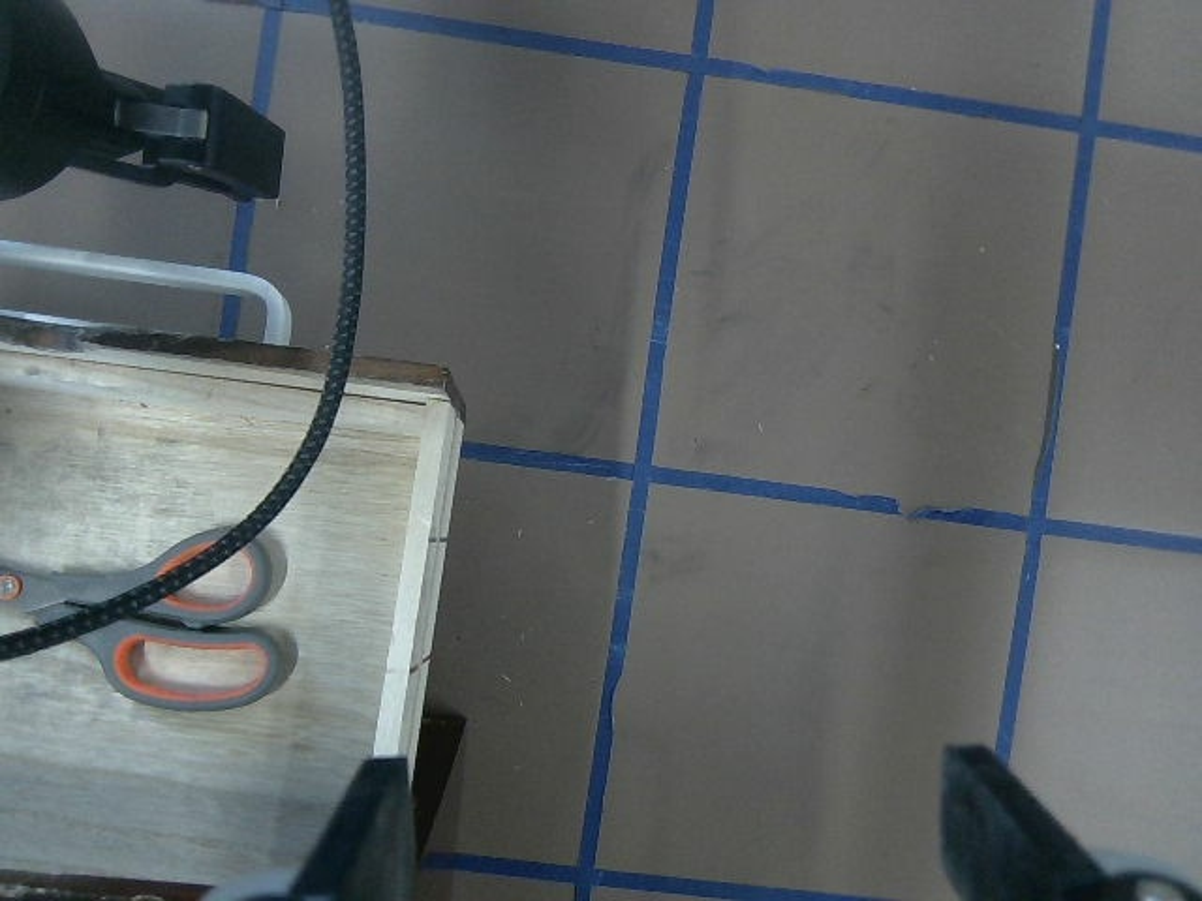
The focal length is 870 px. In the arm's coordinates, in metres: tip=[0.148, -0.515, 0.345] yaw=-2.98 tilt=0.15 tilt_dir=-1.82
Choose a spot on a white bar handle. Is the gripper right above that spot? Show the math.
White bar handle: pixel (23, 254)
Where the gripper would land: (595, 575)
Gap right in the image ≈ -0.237 m
Gap up in the image ≈ 0.153 m
Image right, in the arm's axes = (cos(yaw), sin(yaw)) = (cos(-2.98), sin(-2.98)) = (-0.987, -0.161)
Image up, in the arm's axes = (-sin(yaw), cos(yaw)) = (0.161, -0.987)
Move = gap right × image right + gap up × image up = -0.237 × (-0.987, -0.161) + 0.153 × (0.161, -0.987) = (0.259, -0.113) m
Target = tip + move = (0.148, -0.515) + (0.259, -0.113) = (0.407, -0.628) m
Distance to move = √(0.259² + (-0.113)²) = 0.283 m
Lined up (within 0.02 m)? 0.283 ≥ 0.02, so no
